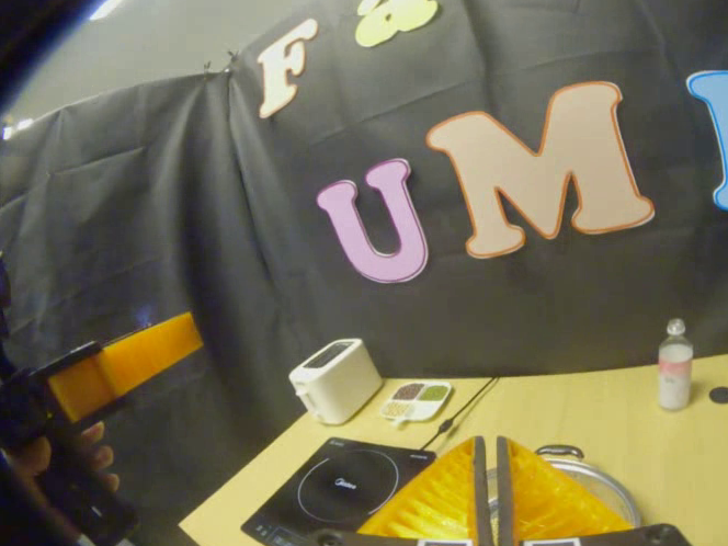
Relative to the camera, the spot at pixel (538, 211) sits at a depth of 57 centimeters.
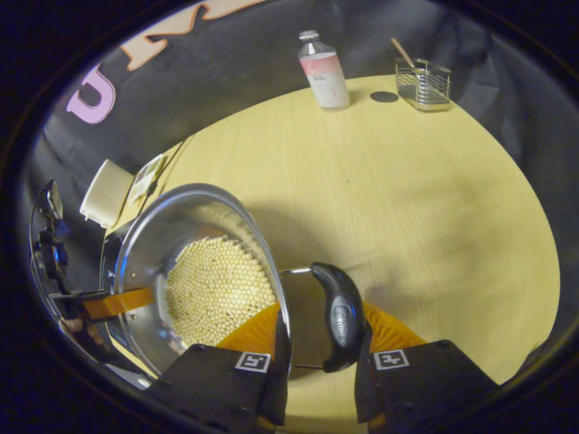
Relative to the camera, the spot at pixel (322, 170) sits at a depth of 25 centimeters.
